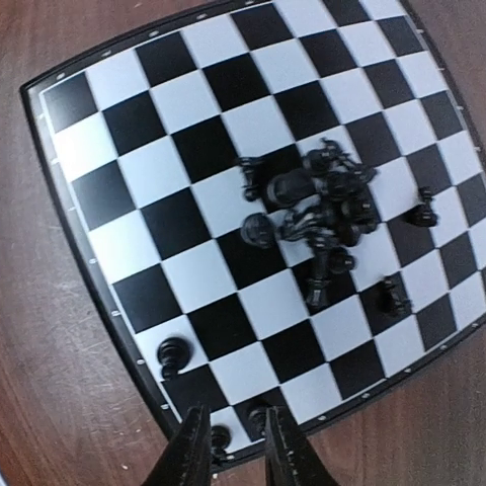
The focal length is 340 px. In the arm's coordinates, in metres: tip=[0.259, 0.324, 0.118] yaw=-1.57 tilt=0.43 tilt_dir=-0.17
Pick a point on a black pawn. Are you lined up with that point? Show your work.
Black pawn: pixel (174, 353)
Going straight down, the gripper lands at: (224, 339)
Error right in the picture ≈ -0.028 m
Error up in the picture ≈ -0.006 m
Picture right, in the arm's axes = (cos(yaw), sin(yaw)) = (cos(-1.57), sin(-1.57)) = (0.001, -1.000)
Picture up, in the arm's axes = (-sin(yaw), cos(yaw)) = (1.000, 0.001)
Move = error right · picture right + error up · picture up = -0.028 · (0.001, -1.000) + (-0.006) · (1.000, 0.001) = (-0.006, 0.028) m
Goal = tip + move = (0.259, 0.324) + (-0.006, 0.028) = (0.253, 0.352) m
Distance to move = √((-0.006)² + 0.028²) = 0.029 m
Lined up (within 0.02 m)? 0.029 ≥ 0.02, so no
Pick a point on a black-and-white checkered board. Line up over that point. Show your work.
Black-and-white checkered board: pixel (145, 124)
Going straight down, the gripper lands at: (224, 339)
Error right in the picture ≈ -0.043 m
Error up in the picture ≈ 0.122 m
Picture right, in the arm's axes = (cos(yaw), sin(yaw)) = (cos(-1.57), sin(-1.57)) = (0.001, -1.000)
Picture up, in the arm's axes = (-sin(yaw), cos(yaw)) = (1.000, 0.001)
Move = error right · picture right + error up · picture up = -0.043 · (0.001, -1.000) + 0.122 · (1.000, 0.001) = (0.122, 0.043) m
Goal = tip + move = (0.259, 0.324) + (0.122, 0.043) = (0.381, 0.367) m
Distance to move = √(0.122² + 0.043²) = 0.129 m
Lined up to begin with (within 0.02 m)? 0.129 ≥ 0.02, so no
